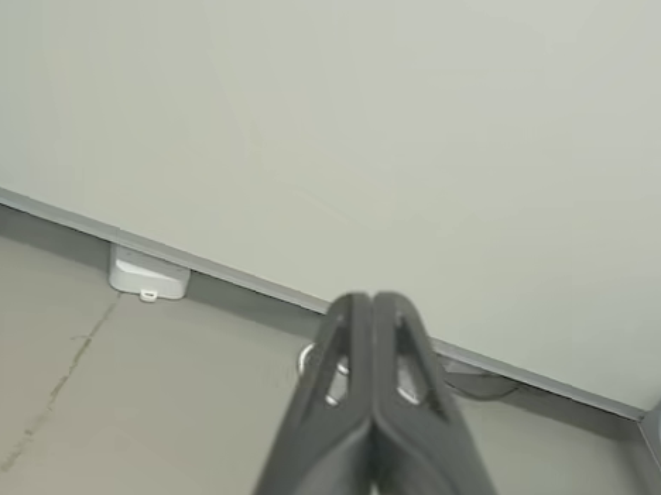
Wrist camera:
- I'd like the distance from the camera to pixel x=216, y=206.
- Approx. 824 millimeters.
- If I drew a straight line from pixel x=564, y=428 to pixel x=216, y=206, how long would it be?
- Approx. 588 millimeters.
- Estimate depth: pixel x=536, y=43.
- Approx. 689 millimeters.
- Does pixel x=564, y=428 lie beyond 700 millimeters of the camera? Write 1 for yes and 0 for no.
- 1
